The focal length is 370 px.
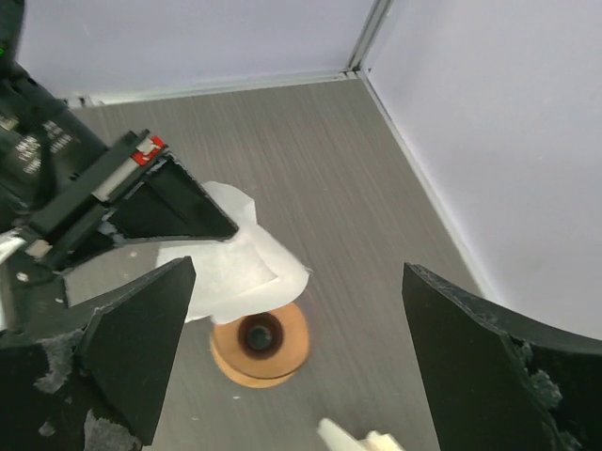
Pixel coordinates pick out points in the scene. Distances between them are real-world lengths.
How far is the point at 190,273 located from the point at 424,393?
59.0 cm

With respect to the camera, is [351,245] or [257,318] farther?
[351,245]

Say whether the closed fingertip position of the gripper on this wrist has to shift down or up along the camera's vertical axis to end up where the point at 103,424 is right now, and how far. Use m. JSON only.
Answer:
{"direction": "down", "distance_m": 0.029}

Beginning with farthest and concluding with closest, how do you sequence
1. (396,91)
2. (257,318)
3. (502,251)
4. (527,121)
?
1. (396,91)
2. (502,251)
3. (527,121)
4. (257,318)

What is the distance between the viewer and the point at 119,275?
0.58m

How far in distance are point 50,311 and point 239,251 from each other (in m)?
0.42

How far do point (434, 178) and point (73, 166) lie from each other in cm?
75.3

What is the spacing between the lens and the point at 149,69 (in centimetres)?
76.2

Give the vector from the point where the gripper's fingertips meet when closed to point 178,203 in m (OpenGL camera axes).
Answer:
(-0.082, 0.033, -0.101)

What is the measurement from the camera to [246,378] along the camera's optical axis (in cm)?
42.3

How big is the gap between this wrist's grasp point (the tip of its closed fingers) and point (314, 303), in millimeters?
502

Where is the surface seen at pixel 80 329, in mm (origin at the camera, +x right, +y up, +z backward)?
(-47, -22, -78)

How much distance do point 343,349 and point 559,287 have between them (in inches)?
15.11

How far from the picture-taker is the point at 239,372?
0.42 metres

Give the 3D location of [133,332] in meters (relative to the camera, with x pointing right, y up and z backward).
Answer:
(-0.046, -0.029, -0.099)

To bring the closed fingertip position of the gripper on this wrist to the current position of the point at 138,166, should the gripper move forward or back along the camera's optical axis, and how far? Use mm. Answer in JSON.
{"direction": "forward", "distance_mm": 70}

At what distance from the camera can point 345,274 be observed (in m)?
0.68

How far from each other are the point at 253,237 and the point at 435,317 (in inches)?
7.36

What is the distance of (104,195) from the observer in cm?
21.0

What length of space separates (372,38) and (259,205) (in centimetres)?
52.1

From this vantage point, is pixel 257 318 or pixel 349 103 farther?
pixel 349 103

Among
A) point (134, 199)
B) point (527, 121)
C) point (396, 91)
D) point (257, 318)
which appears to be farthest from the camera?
point (396, 91)

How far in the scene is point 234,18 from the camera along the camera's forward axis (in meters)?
0.73

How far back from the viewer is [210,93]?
2.578ft

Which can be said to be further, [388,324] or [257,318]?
[388,324]

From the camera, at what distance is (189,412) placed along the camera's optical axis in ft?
1.70

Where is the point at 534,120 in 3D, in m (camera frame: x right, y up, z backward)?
(0.380, 0.171, -0.596)
